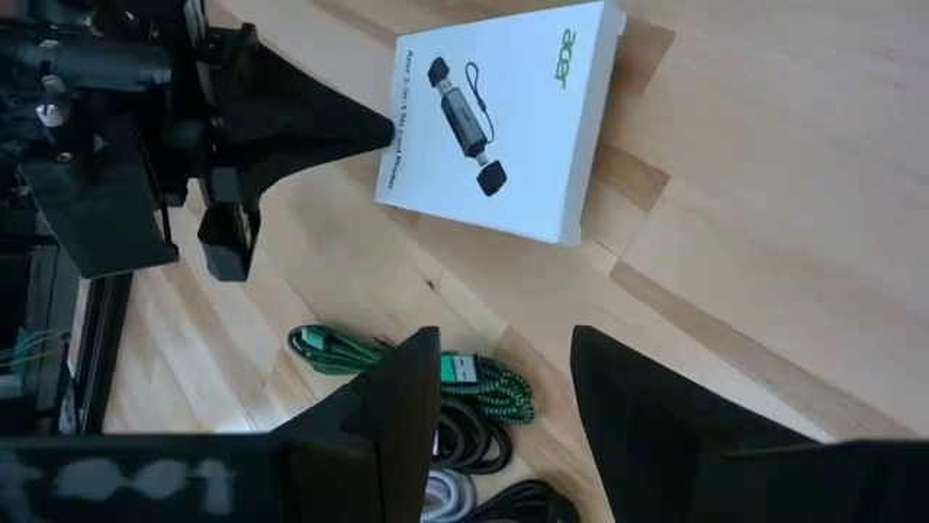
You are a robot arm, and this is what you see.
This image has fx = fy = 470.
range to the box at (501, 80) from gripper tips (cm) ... 12.5
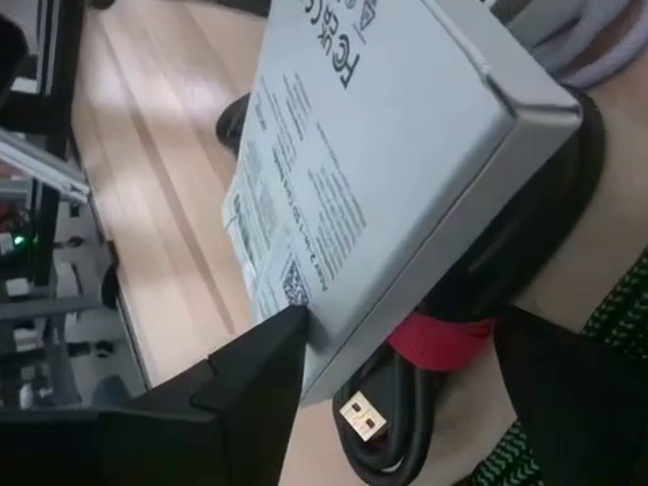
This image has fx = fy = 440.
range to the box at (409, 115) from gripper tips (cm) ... 5.6
